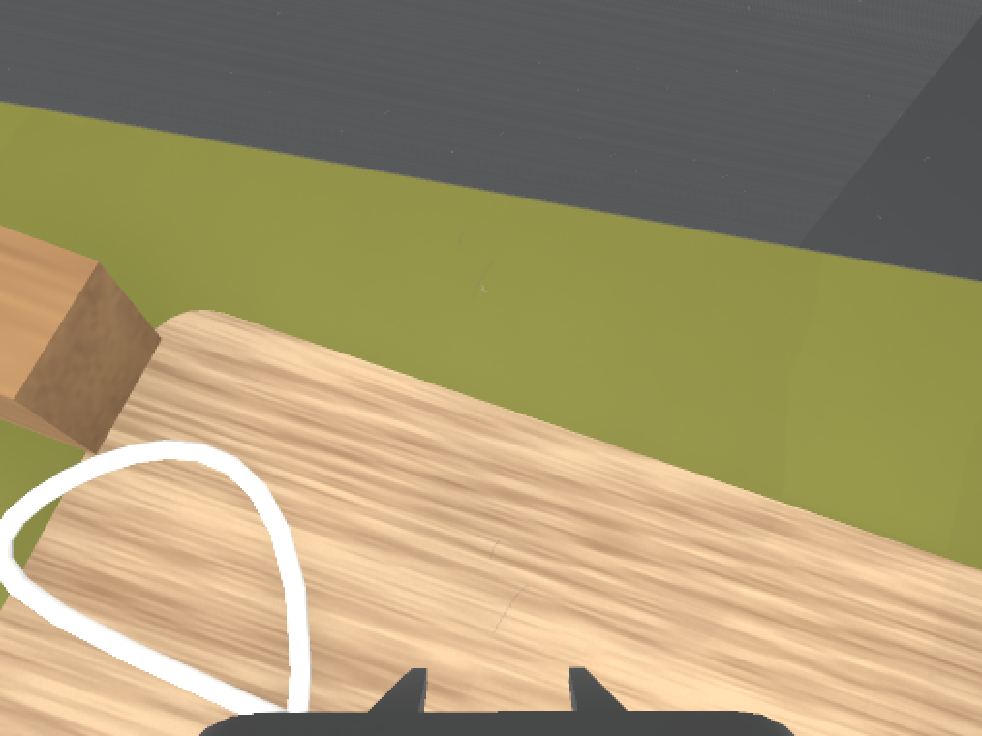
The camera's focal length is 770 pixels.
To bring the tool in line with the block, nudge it left.
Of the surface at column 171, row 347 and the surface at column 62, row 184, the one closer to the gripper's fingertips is the surface at column 171, row 347.
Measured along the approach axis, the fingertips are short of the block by two centimetres.
